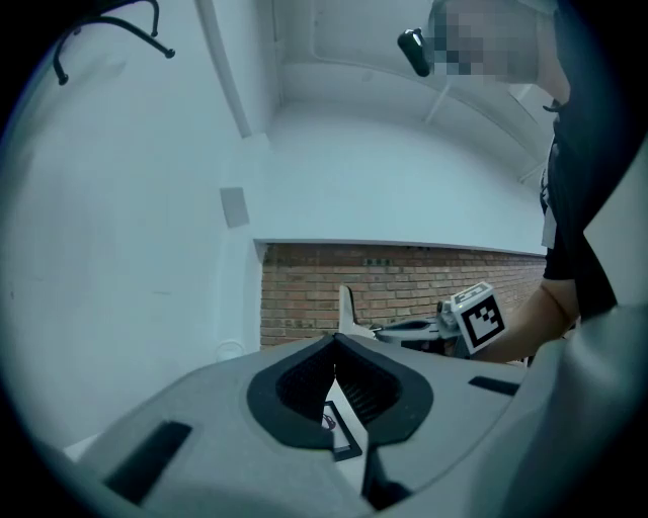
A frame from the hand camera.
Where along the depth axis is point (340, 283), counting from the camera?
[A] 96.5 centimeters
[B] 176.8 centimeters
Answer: [A] 96.5 centimeters
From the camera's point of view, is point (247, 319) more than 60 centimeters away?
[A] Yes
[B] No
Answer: [A] Yes
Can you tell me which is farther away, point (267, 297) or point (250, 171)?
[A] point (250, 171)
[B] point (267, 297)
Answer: [B] point (267, 297)
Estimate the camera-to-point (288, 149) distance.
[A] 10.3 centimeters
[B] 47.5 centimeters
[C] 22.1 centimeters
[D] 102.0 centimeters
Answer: [D] 102.0 centimeters
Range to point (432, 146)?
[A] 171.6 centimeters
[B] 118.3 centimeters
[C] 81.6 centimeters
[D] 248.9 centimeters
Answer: [B] 118.3 centimeters
